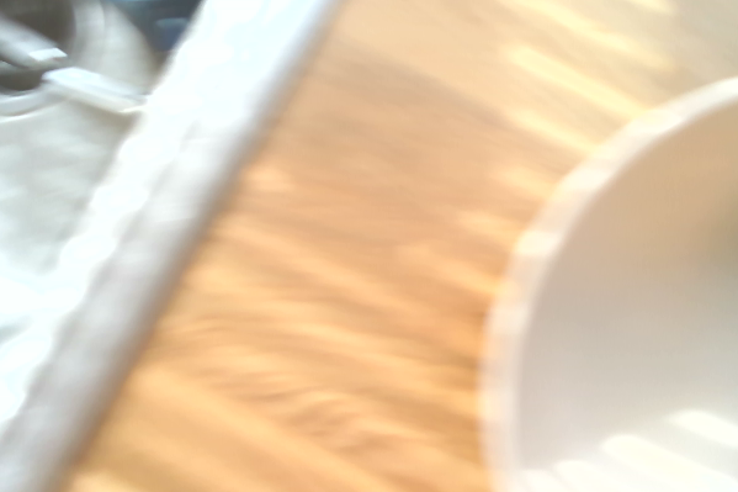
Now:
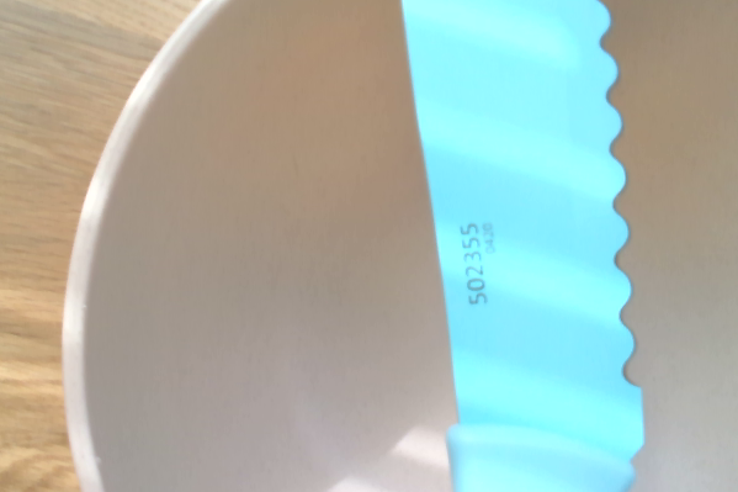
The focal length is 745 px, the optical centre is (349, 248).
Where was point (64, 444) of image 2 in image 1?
[366, 395]
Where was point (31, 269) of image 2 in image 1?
[365, 261]
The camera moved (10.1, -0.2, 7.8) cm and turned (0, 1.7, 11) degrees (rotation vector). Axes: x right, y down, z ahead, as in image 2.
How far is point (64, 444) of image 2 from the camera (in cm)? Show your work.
In image 1: (366, 395)
Lens distortion: small
Corrected for the turn = (366, 395) rotated by (0, -1.7, -11) degrees = (372, 391)
Shift in x = 372 - 64 = 308 px
Pixels from centre = 372 - 349 = 23 px
Depth = (focal length · move right - pixels from centre · move ahead) / shift = (745 · 10.1 - 23 · 7.8) / 308 = (7524.5 - 179.4) / 308 = 7345.1 / 308 = 23.8 cm
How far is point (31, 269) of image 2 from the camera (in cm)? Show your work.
In image 1: (365, 261)
Lens distortion: small
Corrected for the turn = (365, 261) rotated by (0, -1.7, -11) degrees = (345, 260)
Shift in x = 345 - 31 = 314 px
Pixels from centre = 345 - 349 = -4 px
Depth = (focal length · move right - pixels from centre · move ahead) / shift = (745 · 10.1 - (-4) · 7.8) / 314 = (7524.5 - (-31.2)) / 314 = 7555.7 / 314 = 24.1 cm
